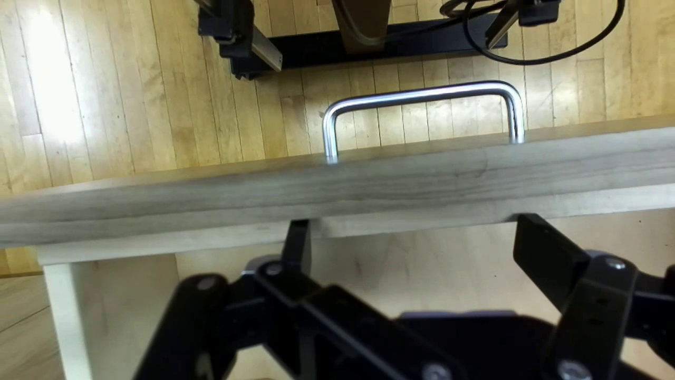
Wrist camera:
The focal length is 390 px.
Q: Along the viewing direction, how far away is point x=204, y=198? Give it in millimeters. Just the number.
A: 150
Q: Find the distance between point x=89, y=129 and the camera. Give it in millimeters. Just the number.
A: 972
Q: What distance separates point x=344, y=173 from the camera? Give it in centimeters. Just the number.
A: 14
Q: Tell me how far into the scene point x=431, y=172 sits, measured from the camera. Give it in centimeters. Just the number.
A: 14
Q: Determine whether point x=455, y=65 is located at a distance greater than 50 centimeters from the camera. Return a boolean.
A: True
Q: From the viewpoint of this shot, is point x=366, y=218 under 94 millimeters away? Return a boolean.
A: False
